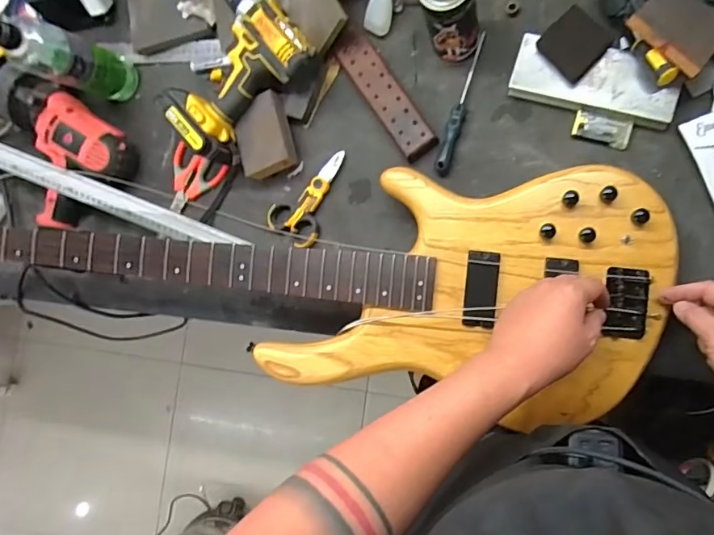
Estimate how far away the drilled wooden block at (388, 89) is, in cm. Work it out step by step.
Endpoints: (342, 34), (425, 153)
Real size: about 19.6 cm
Apparent size = sqrt((425 - 342)^2 + (153 - 34)^2) = 145 px
Focal length: about 490 px
Depth = focal length * real size / apparent size = 490 * 19.6 / 145 = 66.2 cm
